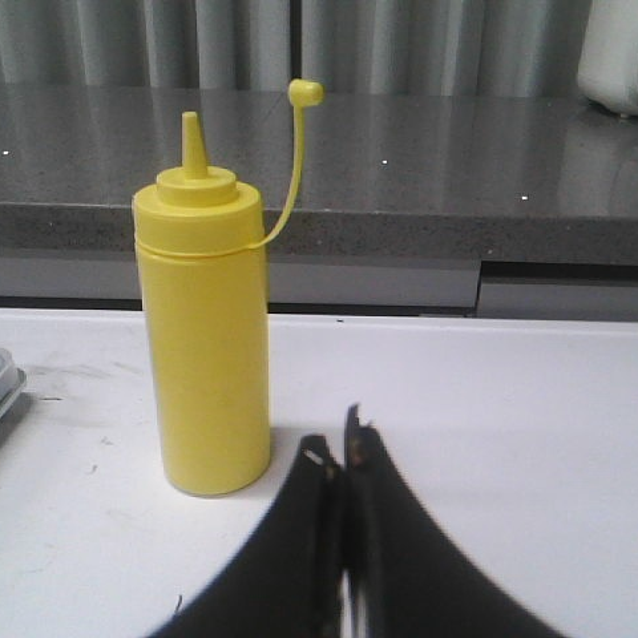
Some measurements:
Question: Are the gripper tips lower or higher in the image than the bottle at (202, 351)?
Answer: lower

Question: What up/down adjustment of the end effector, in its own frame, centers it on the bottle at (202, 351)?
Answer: down 6.3 cm

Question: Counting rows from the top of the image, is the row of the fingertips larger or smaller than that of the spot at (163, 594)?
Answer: smaller

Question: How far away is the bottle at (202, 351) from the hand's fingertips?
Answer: about 21.4 cm

